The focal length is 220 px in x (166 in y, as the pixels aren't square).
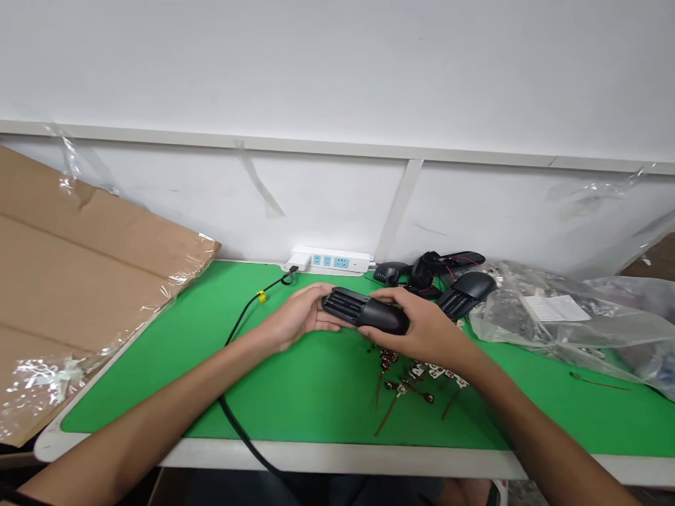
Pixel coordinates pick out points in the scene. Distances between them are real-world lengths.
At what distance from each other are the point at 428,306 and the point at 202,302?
396mm

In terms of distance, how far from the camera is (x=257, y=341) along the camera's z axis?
10.13 inches

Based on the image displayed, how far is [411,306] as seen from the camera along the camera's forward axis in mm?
286

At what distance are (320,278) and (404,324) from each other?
237mm

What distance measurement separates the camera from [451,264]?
0.500 meters

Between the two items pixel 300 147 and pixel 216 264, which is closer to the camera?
pixel 300 147

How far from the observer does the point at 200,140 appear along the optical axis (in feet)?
1.138

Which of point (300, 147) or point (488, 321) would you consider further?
point (488, 321)

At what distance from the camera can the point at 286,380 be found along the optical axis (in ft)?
0.978

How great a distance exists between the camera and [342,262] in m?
0.509

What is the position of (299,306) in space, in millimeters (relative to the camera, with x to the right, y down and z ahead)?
(-51, 93, 290)

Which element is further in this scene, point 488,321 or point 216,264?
point 216,264

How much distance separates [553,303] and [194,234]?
68.7 centimetres

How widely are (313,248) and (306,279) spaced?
9.3 cm

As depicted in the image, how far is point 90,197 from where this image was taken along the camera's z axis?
359 mm

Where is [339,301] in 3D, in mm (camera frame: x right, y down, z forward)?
(3, 100, 347)

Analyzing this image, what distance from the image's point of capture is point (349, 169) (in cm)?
39.0

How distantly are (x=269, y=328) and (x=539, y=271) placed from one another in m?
0.574

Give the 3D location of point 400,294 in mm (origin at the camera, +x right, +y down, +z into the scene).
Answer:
(83, 73, 300)

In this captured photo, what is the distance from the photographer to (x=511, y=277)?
1.541ft

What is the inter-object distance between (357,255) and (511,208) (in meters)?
0.343

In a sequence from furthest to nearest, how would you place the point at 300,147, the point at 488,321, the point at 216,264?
the point at 216,264 > the point at 488,321 > the point at 300,147

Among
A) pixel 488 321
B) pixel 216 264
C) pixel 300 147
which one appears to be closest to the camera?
pixel 300 147
